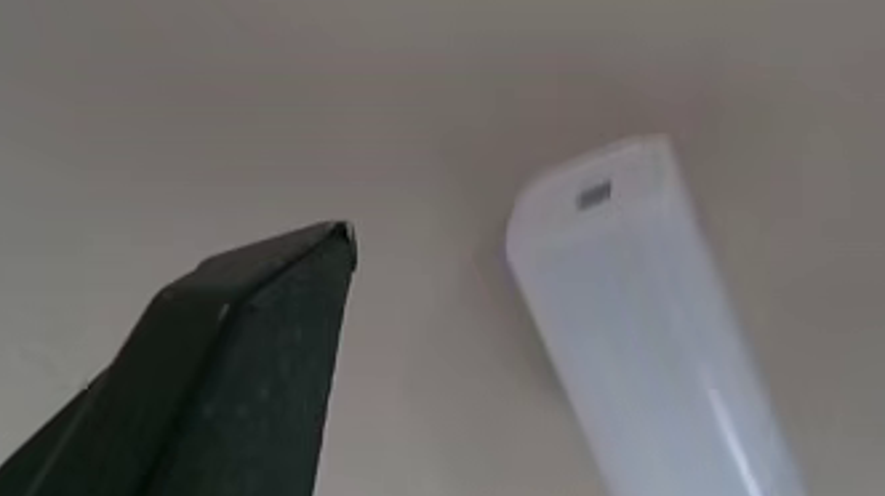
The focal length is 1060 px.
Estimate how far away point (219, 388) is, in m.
0.07
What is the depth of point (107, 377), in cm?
6.8
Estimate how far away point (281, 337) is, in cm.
8.2
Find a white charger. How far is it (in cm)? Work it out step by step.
Pixel: (654, 361)
Opposite edges: (573, 409), (744, 341)
Span in pixels = sqrt((744 - 573)^2 + (409 - 341)^2) = 184 px
Real span ≈ 2.2 cm
Depth = focal length * real span / span in pixels = 1060 * 2.2 / 184 = 12.7 cm
